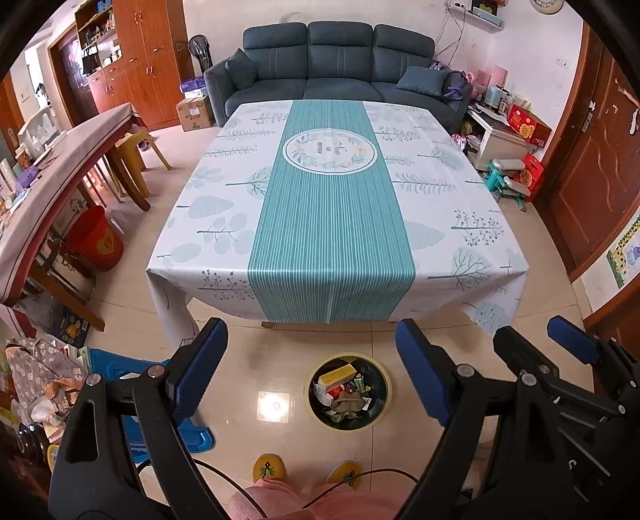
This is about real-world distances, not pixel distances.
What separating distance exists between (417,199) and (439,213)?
45mm

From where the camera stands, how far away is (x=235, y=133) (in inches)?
22.06

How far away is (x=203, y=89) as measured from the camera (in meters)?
1.76

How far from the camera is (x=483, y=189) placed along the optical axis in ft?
1.43

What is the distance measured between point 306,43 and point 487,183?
1911 millimetres

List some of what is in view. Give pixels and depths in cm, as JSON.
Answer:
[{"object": "glossy tiled floor", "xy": [256, 360], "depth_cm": 84.2}, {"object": "round yellow-rimmed bin", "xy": [310, 408], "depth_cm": 54.2}, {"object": "leaf-printed teal-striped tablecloth", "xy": [332, 224], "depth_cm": 36.7}]

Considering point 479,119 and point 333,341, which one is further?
point 479,119

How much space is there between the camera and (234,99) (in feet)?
4.92

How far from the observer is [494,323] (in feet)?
1.32

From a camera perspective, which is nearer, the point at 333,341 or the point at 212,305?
the point at 212,305

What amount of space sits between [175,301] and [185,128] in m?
2.33

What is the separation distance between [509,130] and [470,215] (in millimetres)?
1755

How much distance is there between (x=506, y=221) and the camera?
1.243 feet

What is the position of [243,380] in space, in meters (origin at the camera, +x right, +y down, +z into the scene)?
(-0.264, 0.475, 0.794)

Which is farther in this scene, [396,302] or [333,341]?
[333,341]

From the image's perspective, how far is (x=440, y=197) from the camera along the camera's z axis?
16.12 inches

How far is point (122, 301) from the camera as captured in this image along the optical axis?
95.1 cm

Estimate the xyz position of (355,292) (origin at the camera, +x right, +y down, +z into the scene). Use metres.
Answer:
(0.057, 0.058, 0.345)
